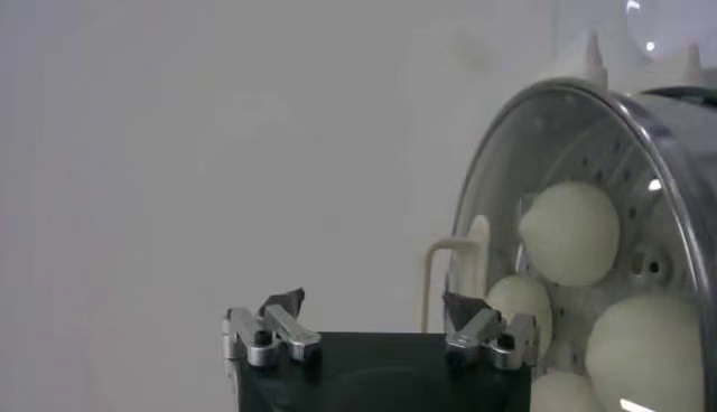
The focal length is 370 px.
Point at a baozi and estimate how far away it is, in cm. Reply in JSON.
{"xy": [571, 230], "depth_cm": 27.4}
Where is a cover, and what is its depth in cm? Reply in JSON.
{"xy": [560, 134], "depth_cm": 28.8}
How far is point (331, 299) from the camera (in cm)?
57.3
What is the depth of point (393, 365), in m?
0.150
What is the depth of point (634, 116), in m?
0.182
